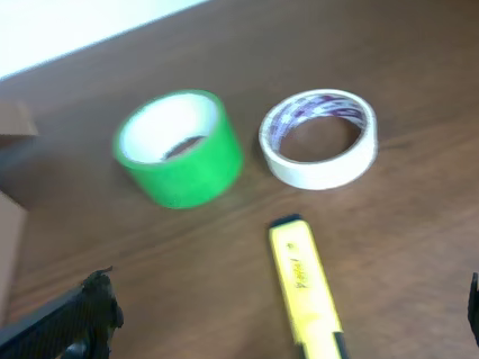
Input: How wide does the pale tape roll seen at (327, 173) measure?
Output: 8.7 cm
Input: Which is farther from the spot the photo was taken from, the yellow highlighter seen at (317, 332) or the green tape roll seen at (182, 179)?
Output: the green tape roll
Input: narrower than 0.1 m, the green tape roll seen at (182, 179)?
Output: yep
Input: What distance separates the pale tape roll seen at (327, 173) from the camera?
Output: 26.6 cm
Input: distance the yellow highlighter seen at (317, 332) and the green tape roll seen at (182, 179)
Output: 14.3 cm
